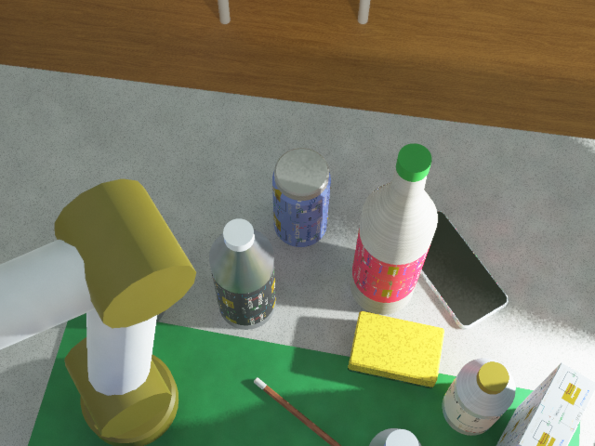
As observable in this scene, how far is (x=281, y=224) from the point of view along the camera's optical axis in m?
1.00

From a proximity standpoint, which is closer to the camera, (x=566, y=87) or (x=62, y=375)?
(x=62, y=375)

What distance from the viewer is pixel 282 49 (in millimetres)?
2320

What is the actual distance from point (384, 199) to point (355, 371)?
9.62 inches

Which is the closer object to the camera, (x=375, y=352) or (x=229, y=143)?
(x=375, y=352)

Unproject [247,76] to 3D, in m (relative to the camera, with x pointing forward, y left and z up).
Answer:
(2.281, 0.132, 0.390)

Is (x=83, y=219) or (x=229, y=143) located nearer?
(x=83, y=219)

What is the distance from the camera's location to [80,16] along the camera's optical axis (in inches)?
93.07

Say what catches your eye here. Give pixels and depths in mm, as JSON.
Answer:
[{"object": "phone", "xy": [460, 277], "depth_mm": 1023}, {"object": "sponge", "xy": [396, 349], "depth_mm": 957}]

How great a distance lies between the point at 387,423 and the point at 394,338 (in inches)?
3.69

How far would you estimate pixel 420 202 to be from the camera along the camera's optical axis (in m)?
0.81

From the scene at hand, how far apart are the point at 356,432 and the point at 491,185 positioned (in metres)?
0.36

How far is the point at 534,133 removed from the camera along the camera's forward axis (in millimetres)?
1122

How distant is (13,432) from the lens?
946 mm

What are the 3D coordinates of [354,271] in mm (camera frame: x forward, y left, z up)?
(967, -65, -55)

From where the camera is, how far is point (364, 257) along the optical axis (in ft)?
2.95

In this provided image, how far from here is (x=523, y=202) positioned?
3.534ft

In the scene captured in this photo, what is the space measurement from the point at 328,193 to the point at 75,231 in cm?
38.2
